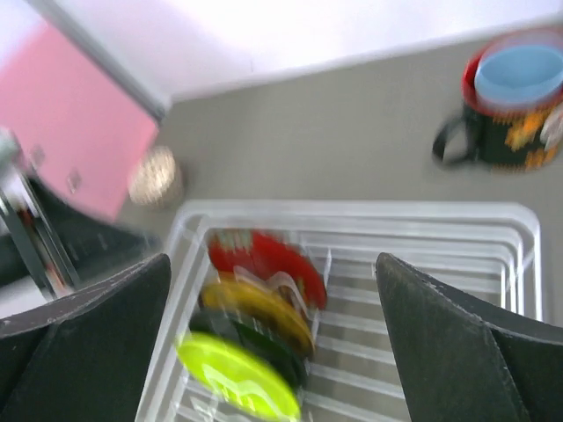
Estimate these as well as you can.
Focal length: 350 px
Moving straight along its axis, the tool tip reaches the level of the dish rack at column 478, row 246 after 0.139 meters.
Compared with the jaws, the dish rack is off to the right.
